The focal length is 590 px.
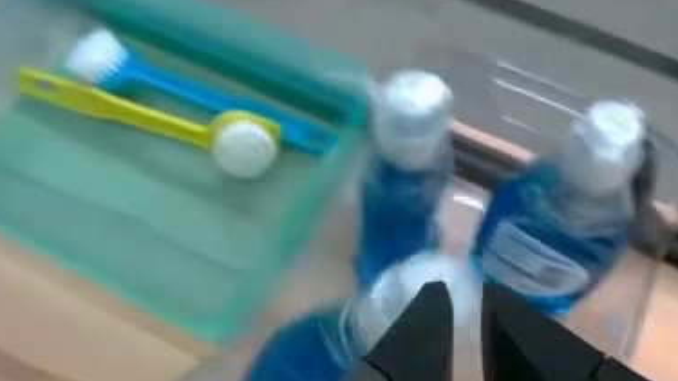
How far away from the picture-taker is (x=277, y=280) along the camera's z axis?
1.214 feet

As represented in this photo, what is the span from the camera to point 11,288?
0.376m

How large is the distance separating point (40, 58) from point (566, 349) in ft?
1.532

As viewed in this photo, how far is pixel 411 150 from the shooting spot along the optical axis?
0.240 metres

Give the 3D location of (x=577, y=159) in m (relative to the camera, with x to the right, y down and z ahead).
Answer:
(0.096, -0.013, 0.226)

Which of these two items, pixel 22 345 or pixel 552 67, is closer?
pixel 22 345

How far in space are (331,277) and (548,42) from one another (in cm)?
143.8

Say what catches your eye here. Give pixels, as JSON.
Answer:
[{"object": "blurred bottle", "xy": [320, 365]}]

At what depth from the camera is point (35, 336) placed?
36.0cm

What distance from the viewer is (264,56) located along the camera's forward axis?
41.7 cm

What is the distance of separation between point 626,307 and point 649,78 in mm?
1397

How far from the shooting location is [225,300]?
0.366 m

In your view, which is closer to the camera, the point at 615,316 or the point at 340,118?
the point at 615,316

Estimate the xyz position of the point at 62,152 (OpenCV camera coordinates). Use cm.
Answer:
(-18.4, -2.5, 42.5)

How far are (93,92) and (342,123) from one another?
167 mm

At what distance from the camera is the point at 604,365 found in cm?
6.8

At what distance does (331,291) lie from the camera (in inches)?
14.32

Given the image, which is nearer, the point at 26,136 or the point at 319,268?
the point at 319,268
